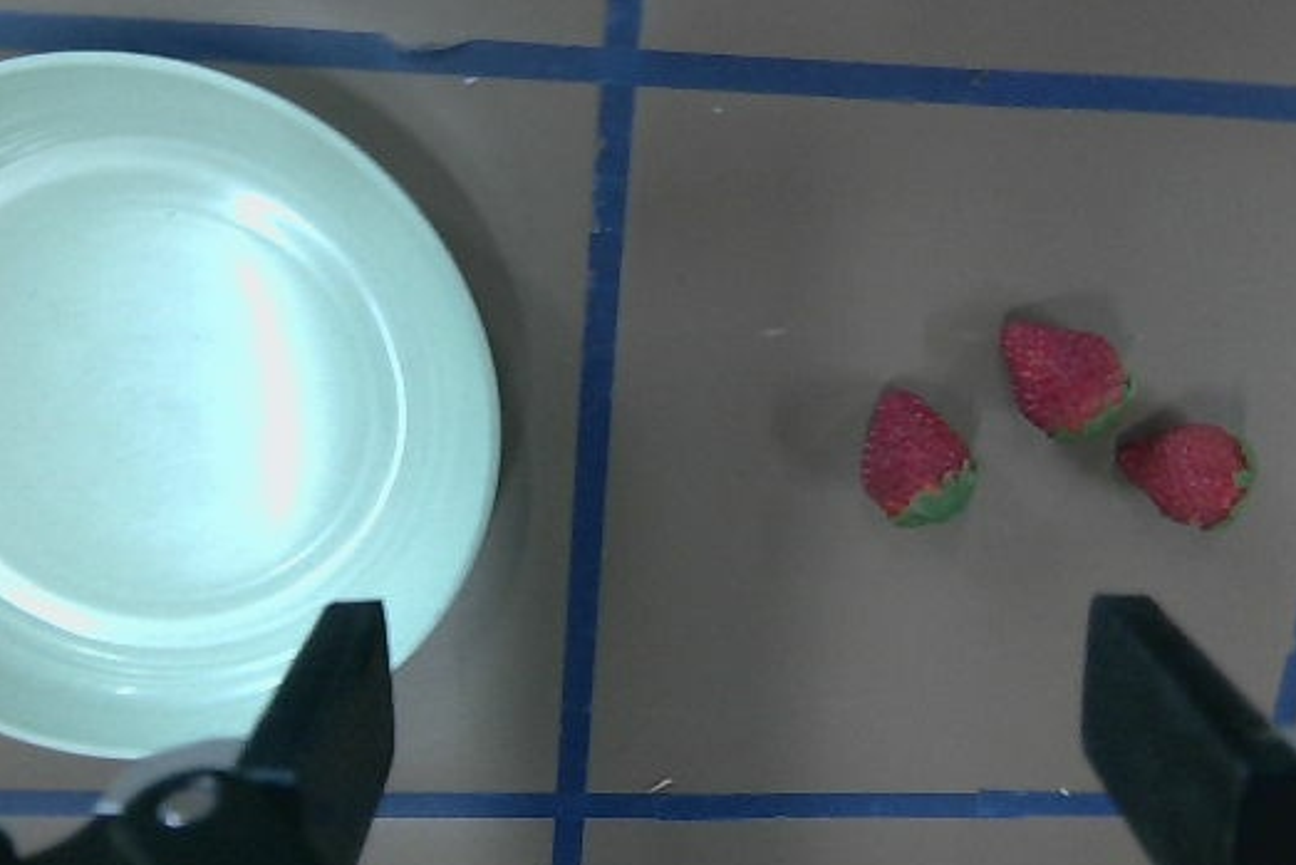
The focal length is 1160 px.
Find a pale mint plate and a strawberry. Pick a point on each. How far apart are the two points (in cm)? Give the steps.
Pale mint plate: pixel (167, 370), depth ≈ 32.2 cm
Strawberry: pixel (920, 472), depth ≈ 32.5 cm
Difference in the image plane ≈ 21.2 cm
Depth difference = 32.5 - 32.2 = 0.3 cm
Straight-line distance = sqrt(difference in the image plane^2 + depth difference^2) = sqrt(21.2^2 + 0.3^2) = 21.2 cm
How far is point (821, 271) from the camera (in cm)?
33.3
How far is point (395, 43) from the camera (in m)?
0.308
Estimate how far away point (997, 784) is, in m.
0.388
